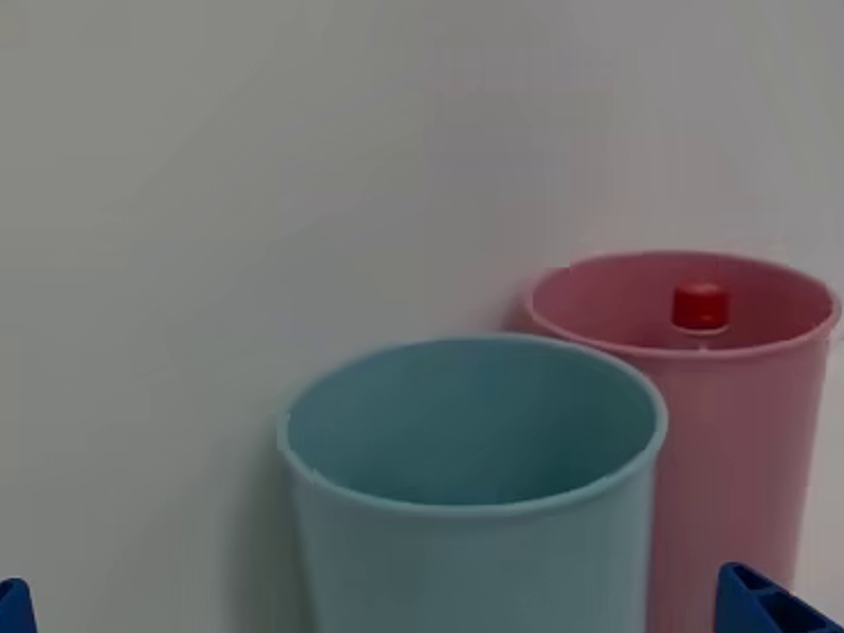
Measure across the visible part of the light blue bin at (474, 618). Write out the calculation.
True span ~ 14.3 cm
Edge pixels: (316, 626), (643, 626)
Apparent span = 643 - 316 = 327 px
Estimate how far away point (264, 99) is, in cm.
39.0
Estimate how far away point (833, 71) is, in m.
0.764
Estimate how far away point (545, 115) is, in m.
0.519
